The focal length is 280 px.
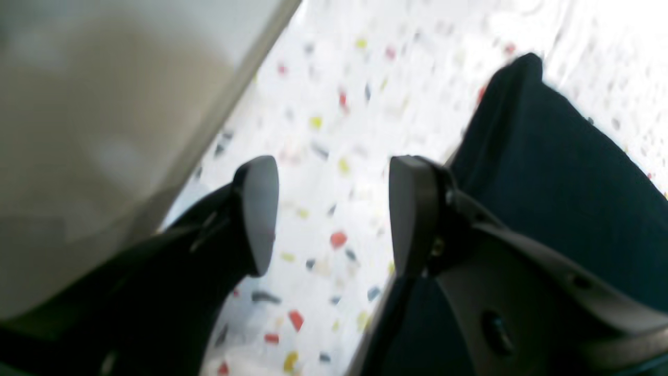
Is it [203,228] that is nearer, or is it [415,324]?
[203,228]

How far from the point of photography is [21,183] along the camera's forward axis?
0.505 feet

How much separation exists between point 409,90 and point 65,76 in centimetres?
22.9

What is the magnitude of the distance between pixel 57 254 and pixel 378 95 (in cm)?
22.8

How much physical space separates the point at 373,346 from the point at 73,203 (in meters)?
0.211

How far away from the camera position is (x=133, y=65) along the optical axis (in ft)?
0.573

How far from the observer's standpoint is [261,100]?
189mm

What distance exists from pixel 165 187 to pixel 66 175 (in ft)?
0.169

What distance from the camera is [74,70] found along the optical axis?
16.6 centimetres

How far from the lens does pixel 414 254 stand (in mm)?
86

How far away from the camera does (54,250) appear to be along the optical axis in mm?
156

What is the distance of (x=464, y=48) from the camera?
9.80 inches

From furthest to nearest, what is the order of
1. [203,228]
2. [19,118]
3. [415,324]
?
[415,324]
[19,118]
[203,228]

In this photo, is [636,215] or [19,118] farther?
[636,215]

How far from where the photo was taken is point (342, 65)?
21.3cm

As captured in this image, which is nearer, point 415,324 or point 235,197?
point 235,197

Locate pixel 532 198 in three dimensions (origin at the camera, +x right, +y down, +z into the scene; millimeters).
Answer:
(175, 7, 257)

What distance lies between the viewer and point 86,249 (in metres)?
0.160

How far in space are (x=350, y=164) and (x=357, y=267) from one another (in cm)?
7.6

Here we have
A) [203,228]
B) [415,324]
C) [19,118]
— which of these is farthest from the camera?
[415,324]

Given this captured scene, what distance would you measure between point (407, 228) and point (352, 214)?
12.2 centimetres

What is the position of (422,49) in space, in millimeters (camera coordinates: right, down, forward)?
(69, -118, 237)

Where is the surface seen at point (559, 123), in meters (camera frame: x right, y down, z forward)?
(0.214, -0.066, 0.273)
